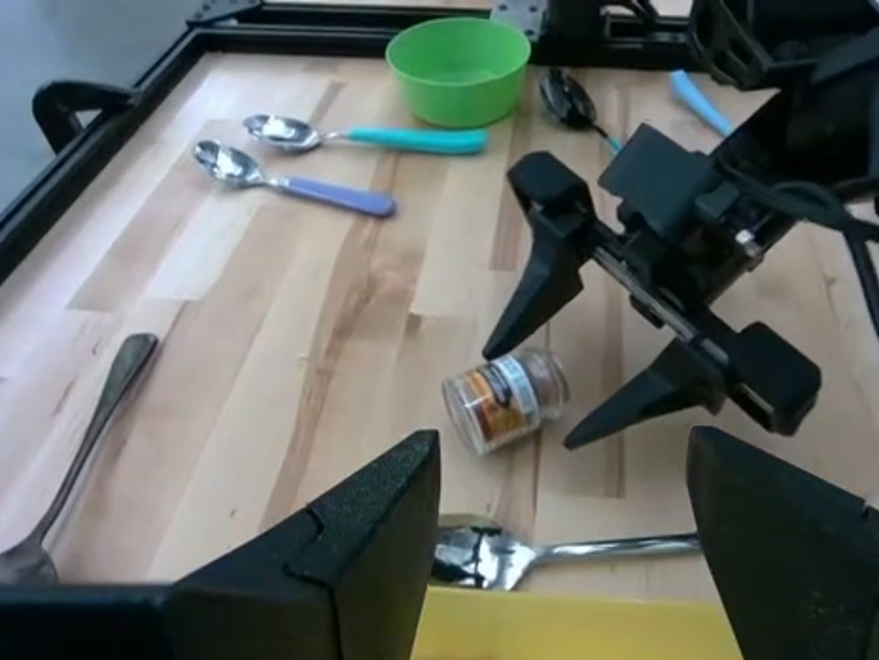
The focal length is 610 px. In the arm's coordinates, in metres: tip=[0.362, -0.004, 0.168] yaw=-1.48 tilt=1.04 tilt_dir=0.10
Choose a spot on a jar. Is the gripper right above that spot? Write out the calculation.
Jar: pixel (505, 401)
Where the gripper would land: below the picture
Gap right in the picture: about -0.014 m
Gap up in the picture: about 0.113 m
Picture right, in the arm's axes = (cos(yaw), sin(yaw)) = (cos(-1.48), sin(-1.48)) = (0.091, -0.996)
Picture up, in the arm's axes = (-sin(yaw), cos(yaw)) = (0.996, 0.091)
Move = gap right * picture right + gap up * picture up = -0.014 * (0.091, -0.996) + 0.113 * (0.996, 0.091) = (0.111, 0.024) m
New position = tip + move = (0.362, -0.004) + (0.111, 0.024) = (0.473, 0.020) m
Distance to move = sqrt(0.111^2 + 0.024^2) = 0.114 m
Lined up (within 0.02 m)? 0.114 >= 0.02, so no
